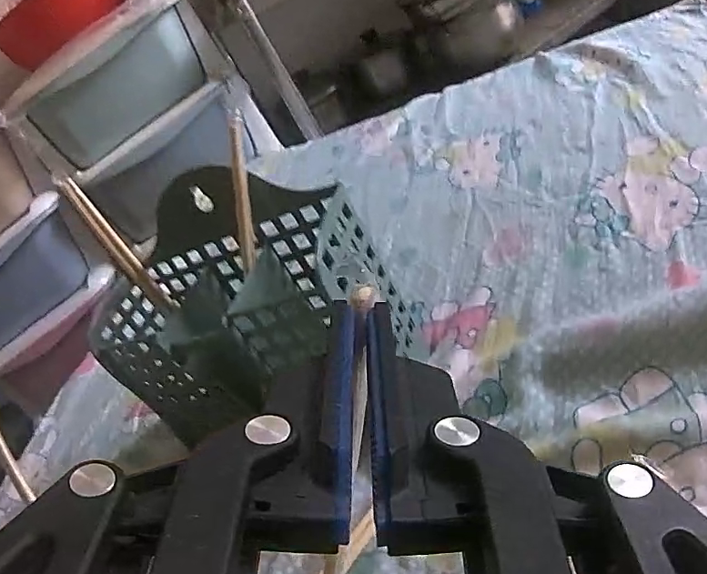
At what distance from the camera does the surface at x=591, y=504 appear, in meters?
0.071

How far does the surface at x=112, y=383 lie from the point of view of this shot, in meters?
0.504

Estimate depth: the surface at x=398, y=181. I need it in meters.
0.531

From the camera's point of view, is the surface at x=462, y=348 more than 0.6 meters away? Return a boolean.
False

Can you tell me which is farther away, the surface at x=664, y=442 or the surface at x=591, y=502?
surface at x=664, y=442

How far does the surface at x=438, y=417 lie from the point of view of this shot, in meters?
0.090

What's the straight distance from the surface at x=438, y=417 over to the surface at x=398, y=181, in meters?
0.458

